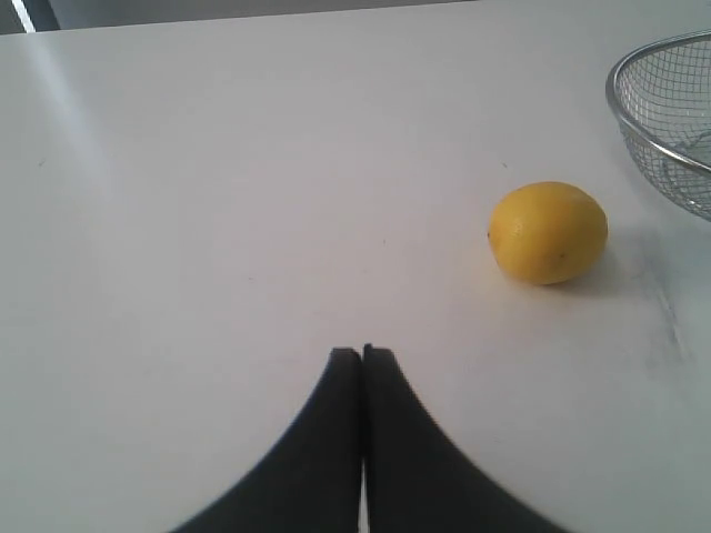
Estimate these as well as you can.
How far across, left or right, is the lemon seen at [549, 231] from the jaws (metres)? Right: 0.096 meters
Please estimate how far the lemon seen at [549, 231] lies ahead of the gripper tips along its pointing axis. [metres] 0.157 meters
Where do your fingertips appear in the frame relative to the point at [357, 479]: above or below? Above
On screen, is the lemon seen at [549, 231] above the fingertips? Yes
